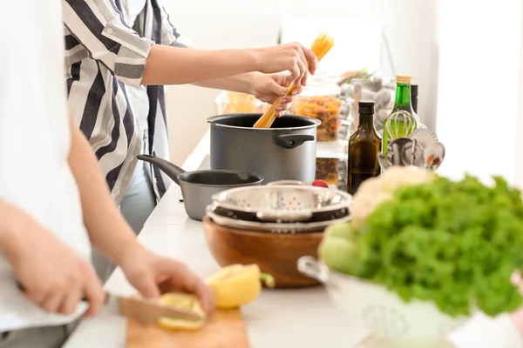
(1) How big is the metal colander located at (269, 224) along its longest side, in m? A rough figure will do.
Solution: roughly 0.2 m
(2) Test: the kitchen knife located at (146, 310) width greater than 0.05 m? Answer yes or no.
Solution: no
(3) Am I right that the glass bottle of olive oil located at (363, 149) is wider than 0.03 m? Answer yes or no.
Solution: yes
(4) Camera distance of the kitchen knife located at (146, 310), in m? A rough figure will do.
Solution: roughly 1.7 m
